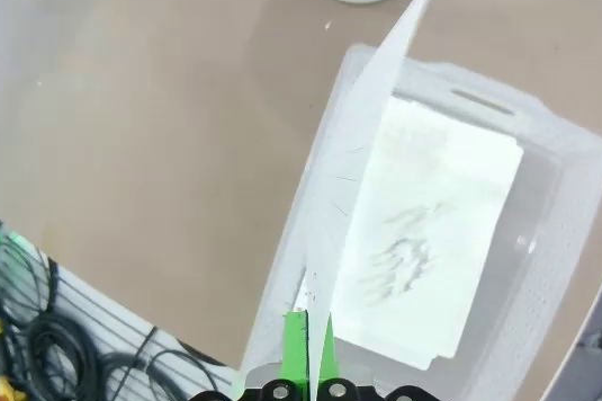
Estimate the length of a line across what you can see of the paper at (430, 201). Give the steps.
Real size ~ 22.3 cm
Edges: (380, 352), (457, 121)
Size in pixels = sqrt((457 - 380)**2 + (352 - 121)**2) = 243 px
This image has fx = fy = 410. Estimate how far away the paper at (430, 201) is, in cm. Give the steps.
Depth = focal length * real size / size in pixels = 410 * 22.3 / 243 = 37.6 cm
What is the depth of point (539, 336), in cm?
28.2
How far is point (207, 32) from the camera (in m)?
0.37
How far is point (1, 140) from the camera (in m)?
0.44
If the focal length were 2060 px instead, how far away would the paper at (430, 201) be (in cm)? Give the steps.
Depth = focal length * real size / size in pixels = 2060 * 22.3 / 243 = 189.0 cm
